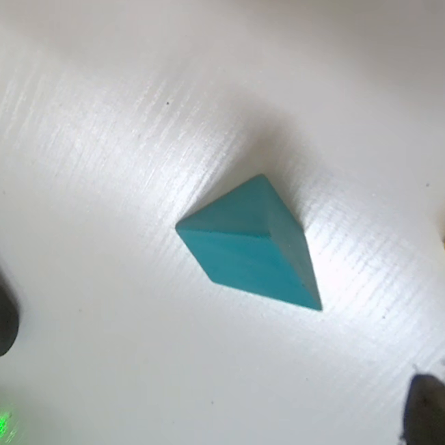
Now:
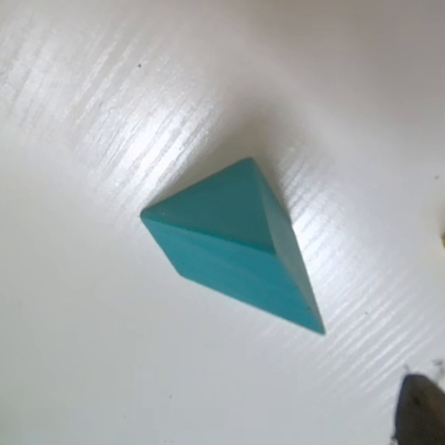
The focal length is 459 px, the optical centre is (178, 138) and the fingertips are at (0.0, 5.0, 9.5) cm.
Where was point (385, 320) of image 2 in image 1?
[397, 322]
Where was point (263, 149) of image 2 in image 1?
[273, 165]
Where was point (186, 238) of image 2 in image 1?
[213, 241]
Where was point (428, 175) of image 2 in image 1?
[420, 181]
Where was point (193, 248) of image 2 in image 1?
[216, 248]
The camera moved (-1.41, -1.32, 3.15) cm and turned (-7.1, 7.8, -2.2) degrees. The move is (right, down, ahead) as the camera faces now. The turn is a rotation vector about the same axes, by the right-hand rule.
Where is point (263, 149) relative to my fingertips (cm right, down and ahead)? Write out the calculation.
Match in image 1: (273, 165)
Lens distortion: small
Corrected for the turn = (273, 165) rotated by (7.1, -7.8, 2.2) degrees = (209, 110)
Shift in x = 209 - 263 = -54 px
Pixels from centre = 209 - 178 = 31 px
Depth = (focal length * move right - pixels from centre * move ahead) / shift = (459 * (-1.41) - 31 * 3.15) / (-54) = (-647.19 - 97.65) / (-54) = -744.84 / (-54) = 13.8 cm
Right of the camera = (x - centre x) * depth / focal length = (263 - 178) * 13.8 / 459 = 2.6 cm
Down from the camera = (y - centre y) * depth / focal length = (149 - 138) * 13.8 / 459 = 0.3 cm
Offset = (right, down, depth) - fingertips = (2.6, 0.3, 13.8) - (0.0, 5.0, 9.5) = (2.6, -4.7, 4.3) cm
Between the fingers? no
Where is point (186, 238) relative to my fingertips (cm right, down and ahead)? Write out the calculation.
Match in image 1: (213, 241)
Lens distortion: small
Corrected for the turn = (213, 241) rotated by (7.1, -7.8, 2.2) degrees = (147, 183)
Shift in y = 183 - 238 = -55 px
Pixels from centre = 183 - 138 = 45 px
Depth = (focal length * move down - pixels from centre * move ahead) / shift = (459 * (-1.32) - 45 * 3.15) / (-55) = (-605.88 - 141.75) / (-55) = -747.63 / (-55) = 13.6 cm
Right of the camera ≈ 0.2 cm
Down from the camera ≈ 2.8 cm
Offset = (right, down, depth) - fingertips = (0.2, 2.8, 13.6) - (0.0, 5.0, 9.5) = (0.2, -2.2, 4.1) cm
Between the fingers? no
